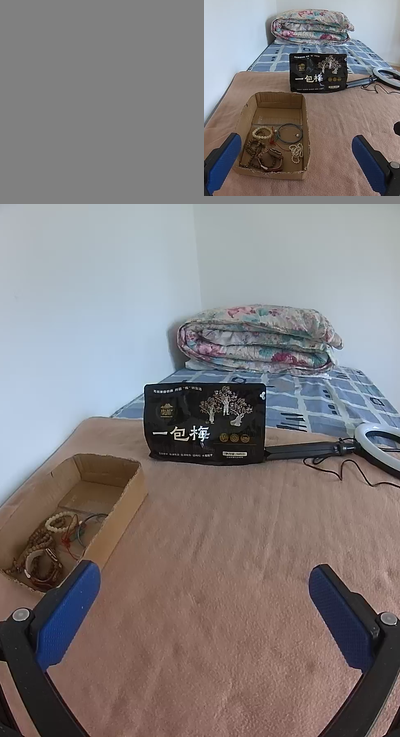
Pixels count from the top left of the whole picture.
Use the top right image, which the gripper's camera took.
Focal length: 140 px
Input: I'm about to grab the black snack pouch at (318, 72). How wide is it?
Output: Something like 15.9 centimeters.
